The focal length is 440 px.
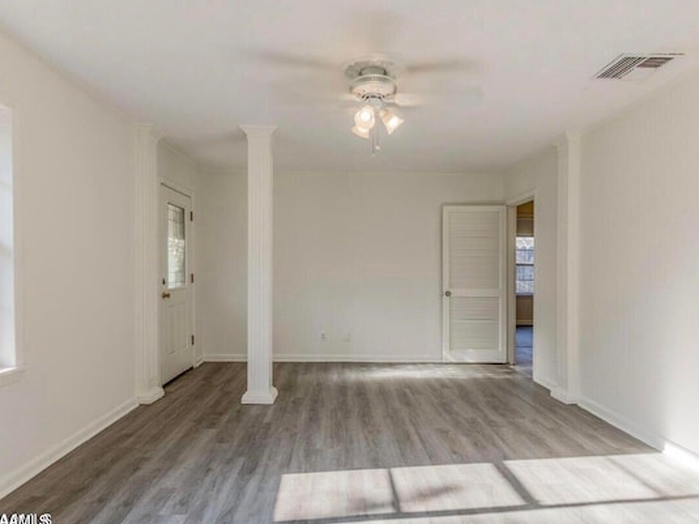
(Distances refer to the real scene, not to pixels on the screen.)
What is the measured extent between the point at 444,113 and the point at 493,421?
8.19ft

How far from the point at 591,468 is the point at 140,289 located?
3704 mm

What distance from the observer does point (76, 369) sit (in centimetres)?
303

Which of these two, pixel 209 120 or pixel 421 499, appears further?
pixel 209 120

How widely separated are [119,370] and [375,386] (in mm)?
2397

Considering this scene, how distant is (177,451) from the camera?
2.91 meters

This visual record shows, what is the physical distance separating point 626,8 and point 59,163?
131 inches

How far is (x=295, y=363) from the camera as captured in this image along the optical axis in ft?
18.4

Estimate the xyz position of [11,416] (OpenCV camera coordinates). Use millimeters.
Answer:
(-1837, 838, 2402)

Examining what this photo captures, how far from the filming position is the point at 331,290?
574cm

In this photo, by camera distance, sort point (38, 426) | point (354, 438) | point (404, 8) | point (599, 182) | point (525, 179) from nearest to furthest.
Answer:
point (404, 8)
point (38, 426)
point (354, 438)
point (599, 182)
point (525, 179)

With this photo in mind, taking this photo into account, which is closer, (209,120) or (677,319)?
(677,319)

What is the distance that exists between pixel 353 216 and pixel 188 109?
2673 millimetres

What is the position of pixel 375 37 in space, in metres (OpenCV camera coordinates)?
(0.14, -1.21, 2.39)

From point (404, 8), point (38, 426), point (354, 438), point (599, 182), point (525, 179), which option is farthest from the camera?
point (525, 179)

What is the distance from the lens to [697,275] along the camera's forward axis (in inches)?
107

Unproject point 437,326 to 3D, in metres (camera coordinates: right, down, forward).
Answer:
(1.14, 0.84, 5.75)

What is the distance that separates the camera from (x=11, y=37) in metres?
2.43

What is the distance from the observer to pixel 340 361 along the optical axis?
570 cm

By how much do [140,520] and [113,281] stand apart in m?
2.00

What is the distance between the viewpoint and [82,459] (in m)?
2.77

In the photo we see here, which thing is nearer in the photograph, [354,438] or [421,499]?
[421,499]

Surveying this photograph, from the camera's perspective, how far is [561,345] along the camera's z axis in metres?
4.16
